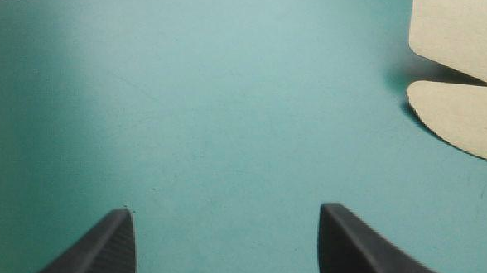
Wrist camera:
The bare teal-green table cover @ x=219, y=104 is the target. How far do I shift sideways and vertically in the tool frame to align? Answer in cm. Left: 0.2 cm / down: 6.5 cm.
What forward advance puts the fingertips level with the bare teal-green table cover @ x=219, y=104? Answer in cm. ~33.3 cm.
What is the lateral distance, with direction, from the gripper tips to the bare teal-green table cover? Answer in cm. Left: 0.2 cm.
